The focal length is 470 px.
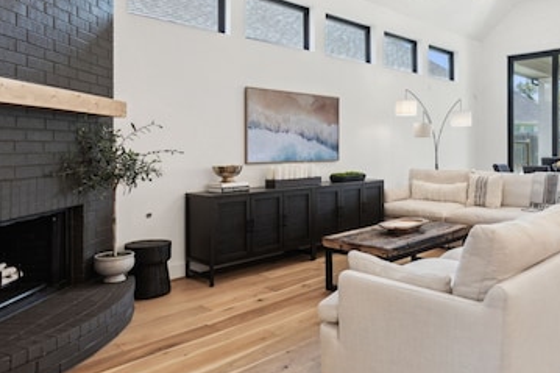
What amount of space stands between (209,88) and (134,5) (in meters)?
0.99

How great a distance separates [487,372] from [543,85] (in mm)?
7491

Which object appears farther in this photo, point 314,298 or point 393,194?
point 393,194

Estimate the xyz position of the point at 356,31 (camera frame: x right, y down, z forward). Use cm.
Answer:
(108, -217, 638)

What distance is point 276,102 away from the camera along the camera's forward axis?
5312 mm

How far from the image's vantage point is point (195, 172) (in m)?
4.74

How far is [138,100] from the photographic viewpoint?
170 inches

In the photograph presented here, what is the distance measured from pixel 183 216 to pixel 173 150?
0.62 metres

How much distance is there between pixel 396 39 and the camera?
6933 mm

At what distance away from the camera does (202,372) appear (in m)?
2.74

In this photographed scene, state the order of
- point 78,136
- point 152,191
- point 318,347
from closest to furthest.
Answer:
point 318,347 < point 78,136 < point 152,191

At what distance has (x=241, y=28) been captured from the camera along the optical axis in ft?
16.3

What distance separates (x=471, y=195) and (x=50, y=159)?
4.57 m

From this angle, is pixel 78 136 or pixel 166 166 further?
pixel 166 166

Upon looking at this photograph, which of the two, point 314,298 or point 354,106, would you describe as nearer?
point 314,298

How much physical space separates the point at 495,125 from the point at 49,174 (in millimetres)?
7424

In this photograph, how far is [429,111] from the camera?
740 centimetres

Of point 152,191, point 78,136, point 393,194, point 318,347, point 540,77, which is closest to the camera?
point 318,347

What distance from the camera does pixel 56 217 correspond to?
3.64m

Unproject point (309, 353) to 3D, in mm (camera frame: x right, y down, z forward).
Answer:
(193, 974, 2877)

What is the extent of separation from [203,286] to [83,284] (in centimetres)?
102

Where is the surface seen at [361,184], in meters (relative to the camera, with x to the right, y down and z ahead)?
(0.99, -0.03, 5.58)

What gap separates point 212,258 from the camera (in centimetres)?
435
